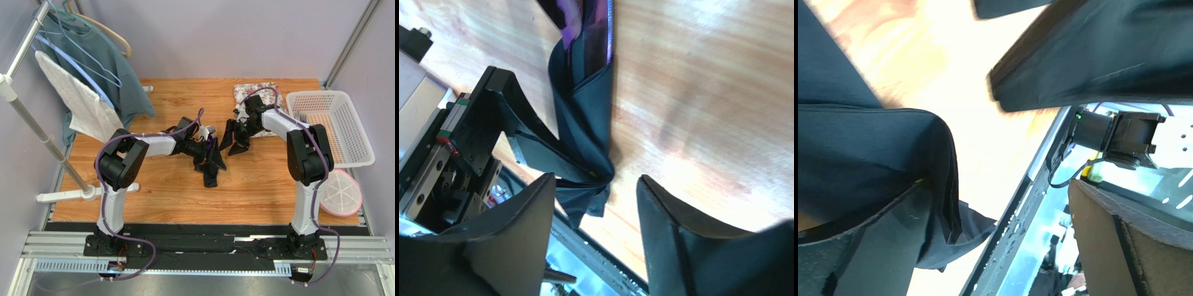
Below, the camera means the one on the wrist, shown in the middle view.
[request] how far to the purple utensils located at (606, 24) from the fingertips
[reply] 0.082m
